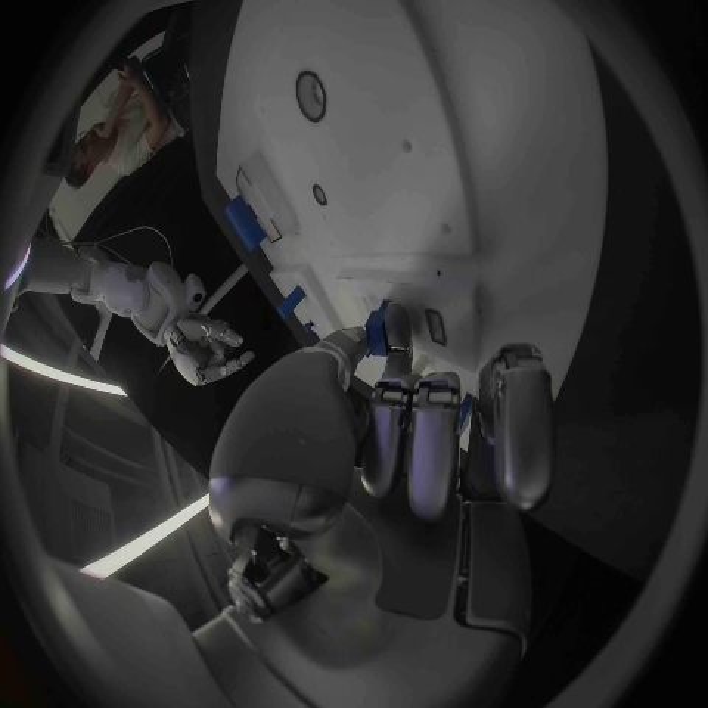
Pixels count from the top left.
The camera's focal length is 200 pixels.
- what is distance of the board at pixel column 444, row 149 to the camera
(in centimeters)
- 5.0 cm
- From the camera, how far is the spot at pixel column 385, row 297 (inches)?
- 5.4 in
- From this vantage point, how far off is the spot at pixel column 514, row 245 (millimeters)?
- 60 mm
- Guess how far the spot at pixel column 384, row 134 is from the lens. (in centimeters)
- 6.0 cm
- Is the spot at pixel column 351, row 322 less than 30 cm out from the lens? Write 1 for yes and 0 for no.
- 1
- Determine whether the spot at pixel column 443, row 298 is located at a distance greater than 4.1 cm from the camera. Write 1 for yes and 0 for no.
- 1
